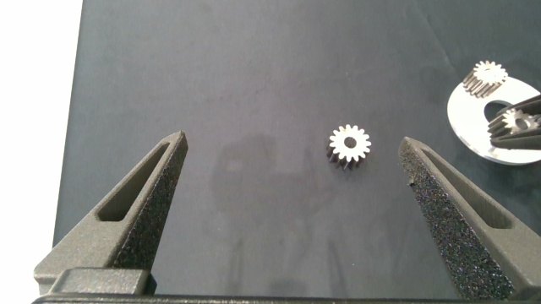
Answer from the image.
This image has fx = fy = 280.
The smaller gear at (348, 145) and the black mat at (253, 84): distance (m)? Answer in a sentence. Taking depth into account, the smaller gear at (348, 145) and the black mat at (253, 84) are 0.167 m apart.
Please tell me the depth of the black mat at (253, 84) as seen from the camera. Answer in m. Answer in a sentence. The picture puts the black mat at (253, 84) at a depth of 0.410 m.
What's the depth of the smaller gear at (348, 145) in this frame (m)? Answer in a sentence. From where the picture was taken, the smaller gear at (348, 145) is about 0.348 m away.
Quick check: how far is the spot at pixel (483, 40) from the spot at pixel (76, 26) (m)? Answer in a sentence. The actual distance between the spot at pixel (483, 40) and the spot at pixel (76, 26) is close to 0.679 m.
What depth would a depth sensor at the camera report for the spot at pixel (115, 115) (m)? Answer in a sentence. The spot at pixel (115, 115) lies at roughly 0.395 m from the camera.
